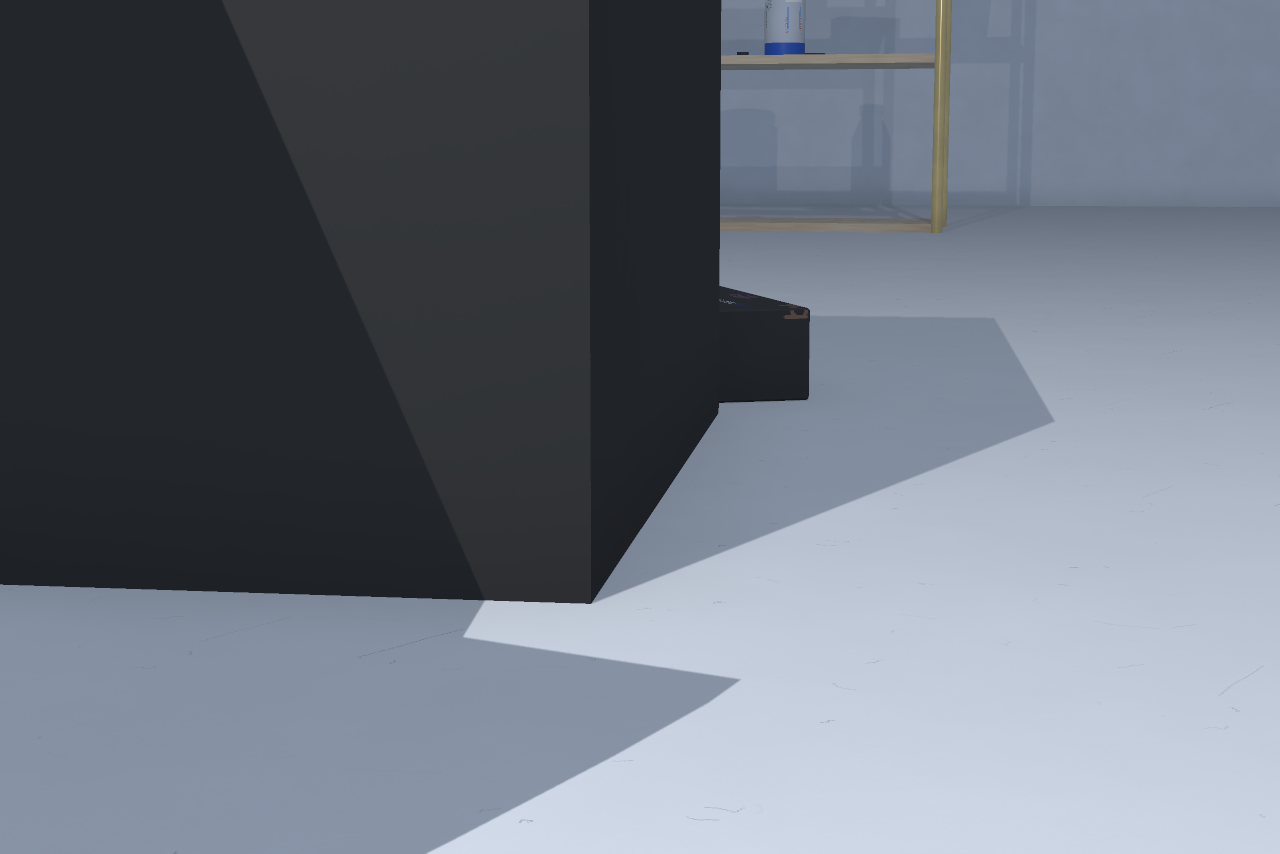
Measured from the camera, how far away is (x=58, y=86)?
0.406 meters

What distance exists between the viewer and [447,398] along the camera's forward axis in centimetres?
40.4

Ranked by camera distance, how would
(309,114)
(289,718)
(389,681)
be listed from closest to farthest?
(289,718) → (389,681) → (309,114)

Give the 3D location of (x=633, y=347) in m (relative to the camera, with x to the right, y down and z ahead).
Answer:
(-0.002, -0.020, 0.465)

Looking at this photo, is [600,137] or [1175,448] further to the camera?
[1175,448]

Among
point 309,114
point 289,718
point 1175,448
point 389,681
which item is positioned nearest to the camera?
point 289,718

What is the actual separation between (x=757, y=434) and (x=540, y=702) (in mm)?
323

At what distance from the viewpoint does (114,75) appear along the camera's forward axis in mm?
404

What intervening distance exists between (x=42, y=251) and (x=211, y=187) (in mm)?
42

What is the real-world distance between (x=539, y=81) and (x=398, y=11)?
1.32 inches

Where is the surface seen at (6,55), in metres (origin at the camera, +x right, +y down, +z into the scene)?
(-0.138, -0.081, 0.406)

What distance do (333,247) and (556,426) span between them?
6.2 cm

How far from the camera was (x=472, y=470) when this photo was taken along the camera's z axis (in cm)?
40.6

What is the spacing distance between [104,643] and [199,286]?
0.082 meters

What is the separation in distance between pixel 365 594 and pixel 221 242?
8.3 cm

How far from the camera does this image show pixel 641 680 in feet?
1.142

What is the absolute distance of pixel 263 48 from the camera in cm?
39.8

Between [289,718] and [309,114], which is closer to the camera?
[289,718]

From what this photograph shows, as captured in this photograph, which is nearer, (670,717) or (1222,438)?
(670,717)

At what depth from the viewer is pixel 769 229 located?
2.244 metres

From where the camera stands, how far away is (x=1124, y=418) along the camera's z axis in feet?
2.252

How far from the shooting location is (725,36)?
10.884ft

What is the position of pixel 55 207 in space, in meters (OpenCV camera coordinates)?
(-0.128, -0.048, 0.410)
